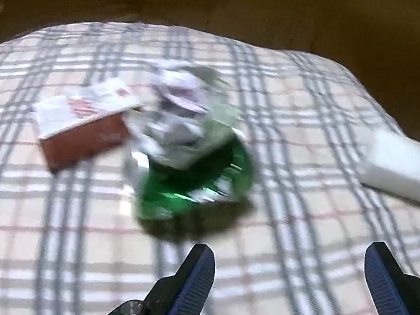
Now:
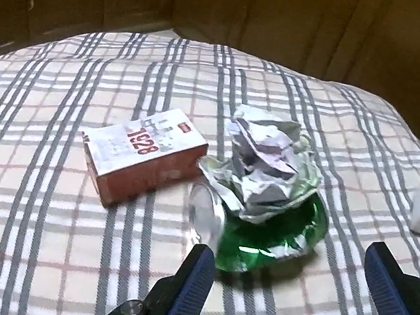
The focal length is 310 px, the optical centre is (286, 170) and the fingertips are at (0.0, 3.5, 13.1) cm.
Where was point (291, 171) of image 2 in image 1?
[203, 110]
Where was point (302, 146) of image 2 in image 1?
[222, 92]
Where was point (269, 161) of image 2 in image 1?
[180, 103]
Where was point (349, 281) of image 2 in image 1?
[288, 233]
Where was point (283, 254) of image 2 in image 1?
[206, 199]
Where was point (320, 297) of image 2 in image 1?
[255, 248]
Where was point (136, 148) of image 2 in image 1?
[75, 113]
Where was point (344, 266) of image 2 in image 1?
[283, 217]
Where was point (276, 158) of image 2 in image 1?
[187, 100]
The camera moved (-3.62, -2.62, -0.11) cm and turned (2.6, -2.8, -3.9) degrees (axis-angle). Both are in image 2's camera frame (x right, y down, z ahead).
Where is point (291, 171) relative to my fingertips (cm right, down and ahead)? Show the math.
In image 1: (203, 110)
Lens distortion: small
With the camera's turn undone = (203, 110) rotated by (-2.6, 2.8, 3.9) degrees = (223, 120)
Parallax in x = 223 - 291 = -68 px
Pixels from centre = 223 - 286 = -63 px
Depth = (focal length × move right - pixels from centre × move ahead) / parallax = (310 × (-3.62) - (-63) × (-0.11)) / (-68) = (-1122.2 - 6.93) / (-68) = -1129.13 / (-68) = 16.6 cm
Right of the camera = (x - centre x) × depth / focal length = (291 - 286) × 16.6 / 310 = 0.3 cm
Down from the camera = (y - centre y) × depth / focal length = (171 - 170) × 16.6 / 310 = 0.1 cm
Offset = (right, down, depth) - fingertips = (0.3, 0.1, 16.6) - (0.0, 3.5, 13.1) = (0.3, -3.4, 3.5) cm
Is that point where the fingertips would close? no
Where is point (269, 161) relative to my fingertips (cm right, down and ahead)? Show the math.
In image 1: (180, 103)
Lens distortion: too large to triangulate
Depth by eye ≈ 15.4 cm
Right of the camera = (x - centre x) × depth / focal length = (269 - 286) × 15.4 / 310 = -0.8 cm
Down from the camera = (y - centre y) × depth / focal length = (161 - 170) × 15.4 / 310 = -0.4 cm
Offset = (right, down, depth) - fingertips = (-0.8, -0.4, 15.4) - (0.0, 3.5, 13.1) = (-0.8, -3.9, 2.3) cm
Is that point where the fingertips would close? no
